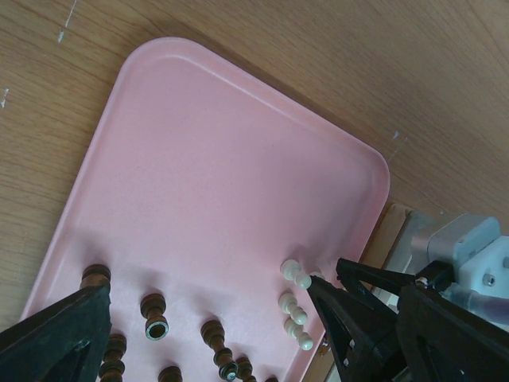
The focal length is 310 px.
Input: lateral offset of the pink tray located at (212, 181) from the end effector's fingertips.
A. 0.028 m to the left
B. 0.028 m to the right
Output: A
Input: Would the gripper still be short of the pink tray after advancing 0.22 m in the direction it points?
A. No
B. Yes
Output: A
